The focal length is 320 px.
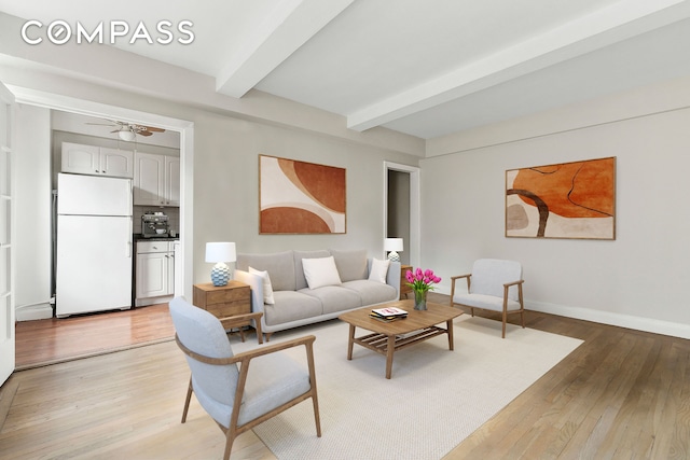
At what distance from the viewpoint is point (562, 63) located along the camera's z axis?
3.38 meters

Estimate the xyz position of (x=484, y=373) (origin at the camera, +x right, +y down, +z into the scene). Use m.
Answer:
(1.19, 1.22, 2.76)

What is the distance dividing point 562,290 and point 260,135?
15.6 ft

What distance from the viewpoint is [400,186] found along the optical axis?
23.8ft

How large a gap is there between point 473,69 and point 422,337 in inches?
111

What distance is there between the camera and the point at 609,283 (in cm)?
423

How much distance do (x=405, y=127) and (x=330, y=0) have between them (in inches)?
140

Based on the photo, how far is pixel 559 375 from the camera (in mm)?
2732

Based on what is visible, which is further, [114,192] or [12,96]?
[114,192]

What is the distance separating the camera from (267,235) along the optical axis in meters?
4.48

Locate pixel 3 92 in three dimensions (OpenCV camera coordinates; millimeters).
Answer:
(-2582, -1044, 2455)

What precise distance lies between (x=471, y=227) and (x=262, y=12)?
454 cm

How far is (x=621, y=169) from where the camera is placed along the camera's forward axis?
4152 mm

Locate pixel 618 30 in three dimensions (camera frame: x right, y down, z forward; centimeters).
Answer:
(215, -157, 255)

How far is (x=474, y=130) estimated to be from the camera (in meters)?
5.57

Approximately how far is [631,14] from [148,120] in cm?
442

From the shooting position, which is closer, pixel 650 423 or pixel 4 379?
pixel 650 423

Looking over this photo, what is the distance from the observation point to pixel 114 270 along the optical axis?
459 centimetres

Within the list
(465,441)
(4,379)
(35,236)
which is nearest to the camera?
(465,441)

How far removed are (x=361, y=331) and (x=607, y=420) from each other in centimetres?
234

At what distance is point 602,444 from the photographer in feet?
6.13

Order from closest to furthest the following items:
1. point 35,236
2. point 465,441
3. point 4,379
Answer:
point 465,441 → point 4,379 → point 35,236

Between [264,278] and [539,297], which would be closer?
[264,278]
